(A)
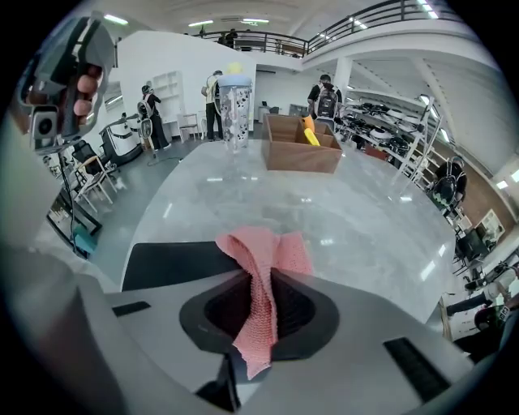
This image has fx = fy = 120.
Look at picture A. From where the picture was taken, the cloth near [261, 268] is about 9cm away.
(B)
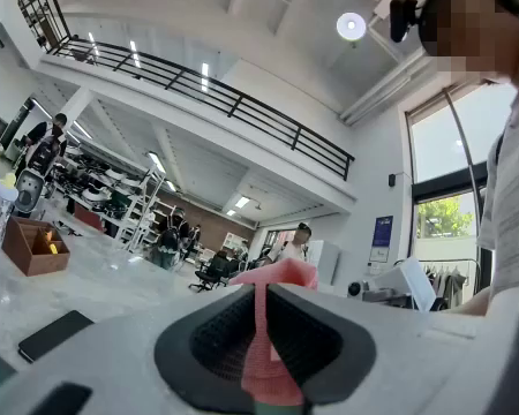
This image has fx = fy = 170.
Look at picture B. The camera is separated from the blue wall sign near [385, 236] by 224cm.
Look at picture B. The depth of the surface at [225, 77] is 308cm.
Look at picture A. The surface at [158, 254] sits 12cm from the camera.
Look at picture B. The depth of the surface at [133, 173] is 238cm.
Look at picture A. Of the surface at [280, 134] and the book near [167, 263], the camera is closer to the book near [167, 263].
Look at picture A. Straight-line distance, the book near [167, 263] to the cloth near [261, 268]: 12cm.
